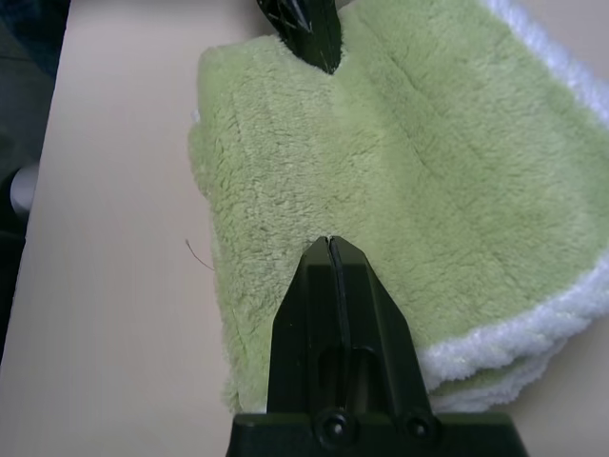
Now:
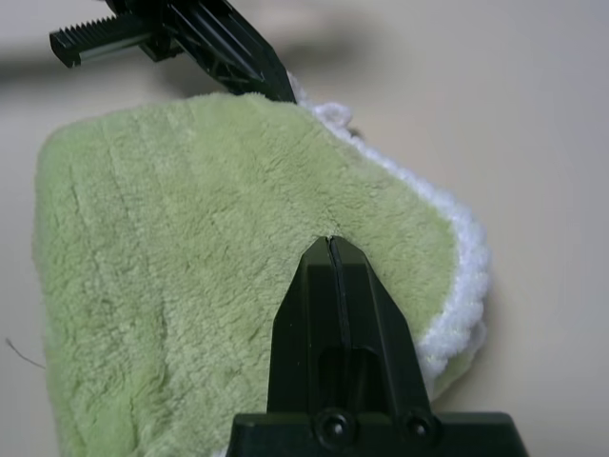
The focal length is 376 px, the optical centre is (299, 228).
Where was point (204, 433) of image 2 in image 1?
hidden
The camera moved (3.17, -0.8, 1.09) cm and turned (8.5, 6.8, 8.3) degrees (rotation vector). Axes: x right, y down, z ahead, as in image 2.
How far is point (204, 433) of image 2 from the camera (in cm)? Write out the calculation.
In image 1: hidden, so can't triangulate
Depth by eye ≈ 13.3 cm
